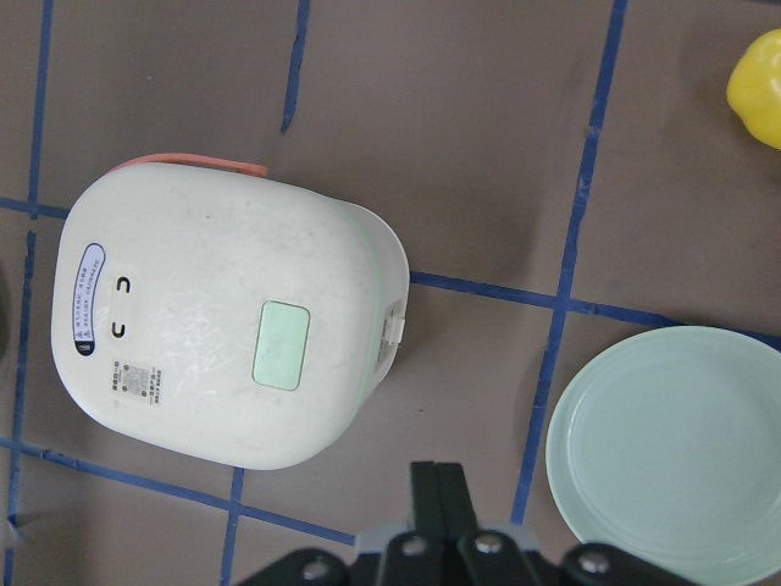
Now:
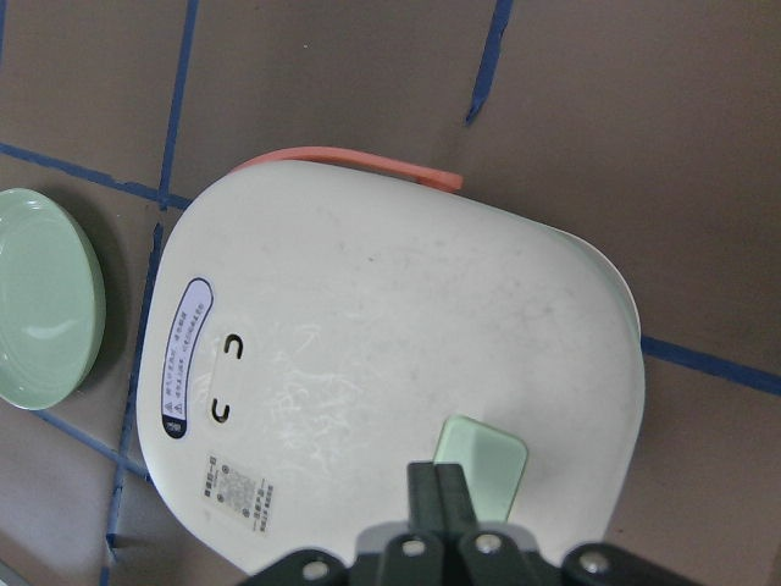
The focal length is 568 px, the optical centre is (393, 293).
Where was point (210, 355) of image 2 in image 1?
[107, 294]
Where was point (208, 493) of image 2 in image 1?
[115, 388]
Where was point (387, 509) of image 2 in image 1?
[234, 367]
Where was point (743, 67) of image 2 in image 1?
[454, 87]
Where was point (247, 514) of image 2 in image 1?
[144, 394]
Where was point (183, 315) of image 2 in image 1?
[84, 270]
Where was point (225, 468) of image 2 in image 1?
[125, 366]
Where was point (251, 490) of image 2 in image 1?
[146, 376]
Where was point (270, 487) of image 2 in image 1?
[159, 371]
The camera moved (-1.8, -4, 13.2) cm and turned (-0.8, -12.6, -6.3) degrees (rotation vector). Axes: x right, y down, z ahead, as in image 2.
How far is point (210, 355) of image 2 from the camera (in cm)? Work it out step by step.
Same point in image 1: (107, 294)
Lens distortion: small
With the camera's turn undone = (107, 294) rotated by (0.8, 12.6, 6.3) degrees = (252, 264)
Parallax in y = 264 − 355 = -91 px
Pixels from centre = 264 − 293 = -29 px
Depth = (focal length × move down − pixels from centre × move ahead) / parallax = (568 × (-4) − (-29) × 13.2) / (-91) = (-2272 − (-382.8)) / (-91) = -1889.2 / (-91) = 20.8 cm
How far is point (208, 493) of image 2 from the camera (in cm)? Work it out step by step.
Same point in image 1: (115, 388)
Lens distortion: small
With the camera's turn undone = (115, 388) rotated by (0.8, 12.6, 6.3) degrees = (250, 351)
Parallax in y = 351 − 493 = -142 px
Pixels from centre = 351 − 293 = 58 px
Depth = (focal length × move down − pixels from centre × move ahead) / parallax = (568 × (-4) − 58 × 13.2) / (-142) = (-2272 − 765.6) / (-142) = -3037.6 / (-142) = 21.4 cm
